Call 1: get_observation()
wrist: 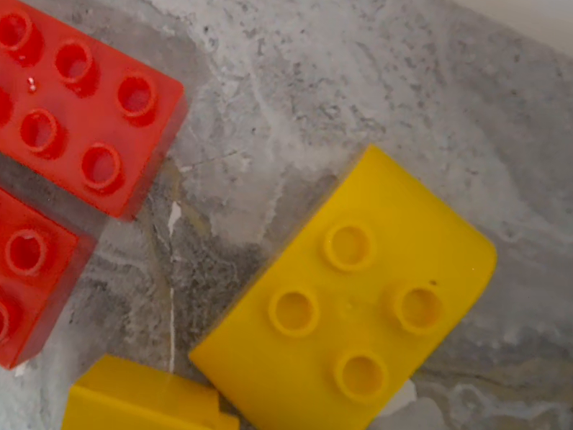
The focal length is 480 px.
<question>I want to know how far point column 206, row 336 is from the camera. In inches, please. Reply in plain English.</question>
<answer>Roughly 4 in from the viewpoint.</answer>
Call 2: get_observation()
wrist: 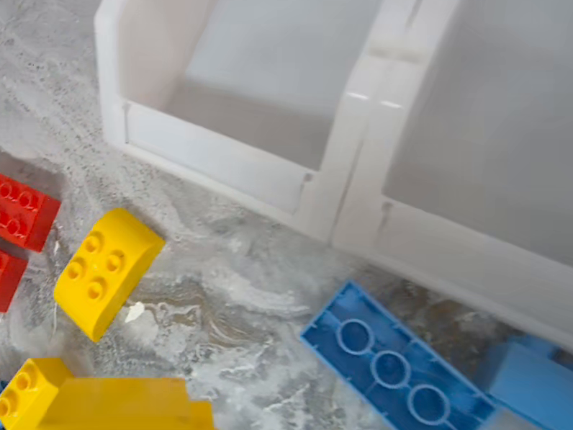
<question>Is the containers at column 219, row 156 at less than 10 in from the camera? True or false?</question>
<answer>True.</answer>
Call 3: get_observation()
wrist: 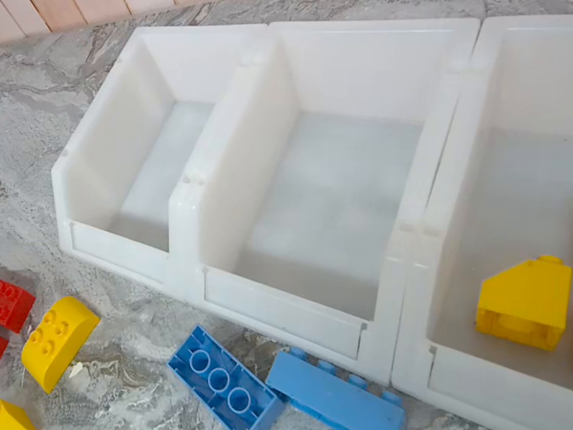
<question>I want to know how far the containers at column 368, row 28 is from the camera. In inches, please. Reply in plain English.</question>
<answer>About 12 in.</answer>
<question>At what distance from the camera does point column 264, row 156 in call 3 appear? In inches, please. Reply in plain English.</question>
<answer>About 14 in from the camera.</answer>
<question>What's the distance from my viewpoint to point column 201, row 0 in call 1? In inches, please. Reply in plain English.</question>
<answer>It's 5 in away.</answer>
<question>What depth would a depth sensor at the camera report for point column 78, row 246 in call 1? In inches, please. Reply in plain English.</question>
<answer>Close to 4 in.</answer>
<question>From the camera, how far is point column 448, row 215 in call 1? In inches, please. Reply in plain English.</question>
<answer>I'd say 5 in.</answer>
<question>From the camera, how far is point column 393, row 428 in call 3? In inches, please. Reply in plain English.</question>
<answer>Around 10 in.</answer>
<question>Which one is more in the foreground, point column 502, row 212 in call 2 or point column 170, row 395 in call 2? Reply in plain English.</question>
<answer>Point column 170, row 395 in call 2 is closer to the camera.</answer>
